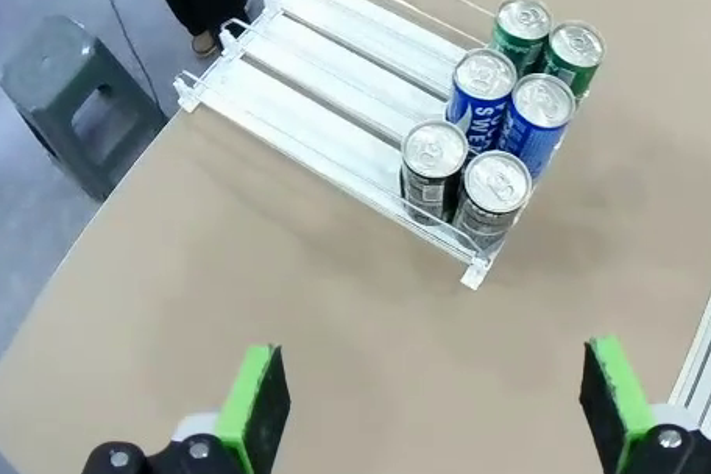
Of the dark can located at (498,180) and the grey stool, the more distant from the viewpoint is the grey stool.
From the lens, the green can located at (521,28) is about 483 millimetres away.
The dark can located at (498,180) has a width of 48 millimetres.
